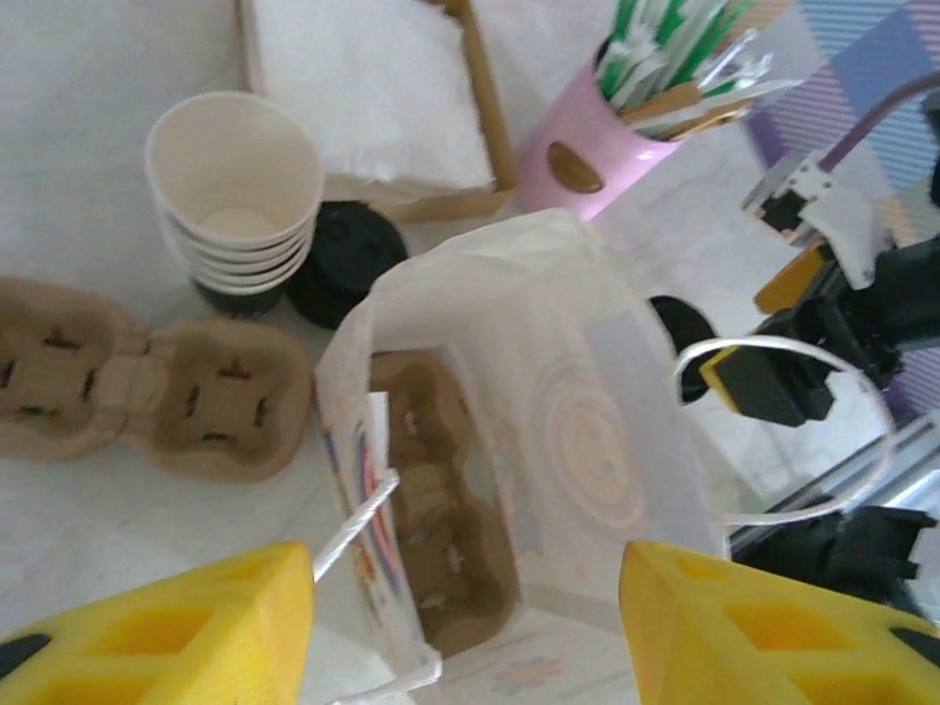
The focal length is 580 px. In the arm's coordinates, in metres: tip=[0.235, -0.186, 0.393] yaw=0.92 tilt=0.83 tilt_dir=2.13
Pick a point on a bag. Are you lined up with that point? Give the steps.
Bag: pixel (523, 304)
Going straight down, the gripper lands at: (282, 545)
Gap right in the image ≈ 0.110 m
Gap up in the image ≈ 0.134 m
Image right, in the arm's axes = (cos(yaw), sin(yaw)) = (cos(0.92), sin(0.92)) = (0.606, 0.796)
Image up, in the arm's axes = (-sin(yaw), cos(yaw)) = (-0.796, 0.606)
Move = gap right * image right + gap up * image up = 0.110 * (0.606, 0.796) + 0.134 * (-0.796, 0.606) = (-0.040, 0.169) m
Goal = tip + move = (0.235, -0.186) + (-0.040, 0.169) = (0.195, -0.017) m
Distance to move = sqrt((-0.040)^2 + 0.169^2) = 0.174 m
Lined up (within 0.02 m)? 0.174 >= 0.02, so no
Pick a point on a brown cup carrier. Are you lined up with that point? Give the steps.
Brown cup carrier: pixel (207, 395)
Going straight down, the gripper lands at: (282, 545)
Gap right in the image ≈ -0.063 m
Gap up in the image ≈ 0.101 m
Image right, in the arm's axes = (cos(yaw), sin(yaw)) = (cos(0.92), sin(0.92)) = (0.606, 0.796)
Image up, in the arm's axes = (-sin(yaw), cos(yaw)) = (-0.796, 0.606)
Move = gap right * image right + gap up * image up = -0.063 * (0.606, 0.796) + 0.101 * (-0.796, 0.606) = (-0.119, 0.011) m
Goal = tip + move = (0.235, -0.186) + (-0.119, 0.011) = (0.116, -0.175) m
Distance to move = sqrt((-0.119)^2 + 0.011^2) = 0.120 m
Lined up (within 0.02 m)? 0.120 >= 0.02, so no
